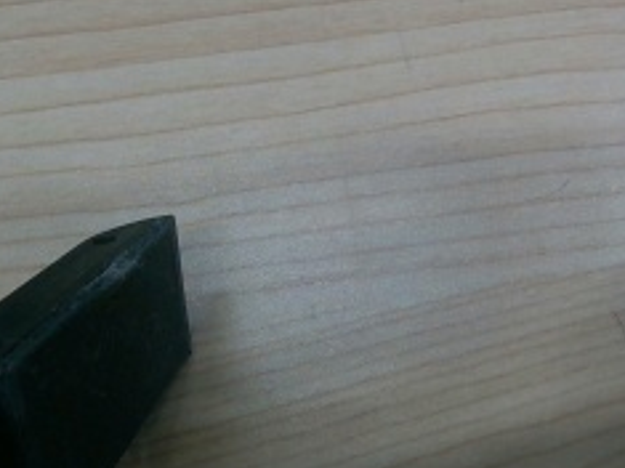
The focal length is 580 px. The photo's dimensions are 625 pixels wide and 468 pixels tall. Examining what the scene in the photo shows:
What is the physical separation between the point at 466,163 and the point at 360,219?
23mm

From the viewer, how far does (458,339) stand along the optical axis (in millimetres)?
95

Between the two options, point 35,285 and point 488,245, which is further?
point 488,245

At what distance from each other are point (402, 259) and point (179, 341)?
0.129 feet

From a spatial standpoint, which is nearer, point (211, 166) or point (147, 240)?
point (147, 240)

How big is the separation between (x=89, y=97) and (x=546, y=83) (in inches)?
3.72

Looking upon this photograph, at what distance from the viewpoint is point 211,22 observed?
5.17 inches

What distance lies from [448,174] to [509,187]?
0.039 feet

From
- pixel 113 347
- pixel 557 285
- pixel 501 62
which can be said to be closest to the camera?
pixel 113 347

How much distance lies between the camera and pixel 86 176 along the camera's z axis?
11.9 centimetres

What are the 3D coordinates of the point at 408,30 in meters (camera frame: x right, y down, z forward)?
(0.021, -0.044, 0.124)

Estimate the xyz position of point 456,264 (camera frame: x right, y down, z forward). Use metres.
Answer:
(0.026, 0.005, 0.100)

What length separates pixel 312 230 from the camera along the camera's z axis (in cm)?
10.7

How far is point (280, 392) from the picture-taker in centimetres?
9.6

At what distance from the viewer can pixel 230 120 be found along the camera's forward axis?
12.0 centimetres

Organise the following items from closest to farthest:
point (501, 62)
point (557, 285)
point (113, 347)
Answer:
1. point (113, 347)
2. point (557, 285)
3. point (501, 62)

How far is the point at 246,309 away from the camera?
0.337ft

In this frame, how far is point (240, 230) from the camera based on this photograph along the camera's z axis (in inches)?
4.31

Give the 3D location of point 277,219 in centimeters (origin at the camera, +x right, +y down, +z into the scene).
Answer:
(-0.6, -0.3, 10.9)

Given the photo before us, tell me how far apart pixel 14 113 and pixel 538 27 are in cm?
11.1

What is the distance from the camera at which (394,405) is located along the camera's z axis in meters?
0.092

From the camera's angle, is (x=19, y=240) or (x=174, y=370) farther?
(x=19, y=240)

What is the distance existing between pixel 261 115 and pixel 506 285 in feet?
0.193
